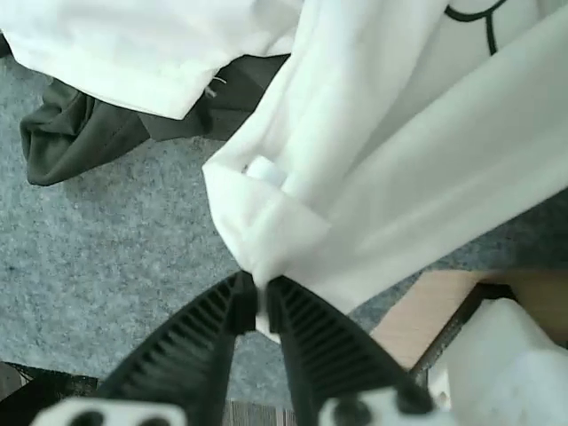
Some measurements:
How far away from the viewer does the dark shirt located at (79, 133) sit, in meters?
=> 0.214 meters
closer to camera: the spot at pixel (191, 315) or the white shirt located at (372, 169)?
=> the spot at pixel (191, 315)
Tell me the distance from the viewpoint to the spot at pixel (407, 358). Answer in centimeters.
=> 20.3 centimeters
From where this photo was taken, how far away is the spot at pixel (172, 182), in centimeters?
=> 22.0 centimeters
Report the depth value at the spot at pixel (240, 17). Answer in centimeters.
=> 17.2 centimeters
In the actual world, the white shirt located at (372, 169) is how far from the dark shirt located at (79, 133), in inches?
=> 6.2 inches
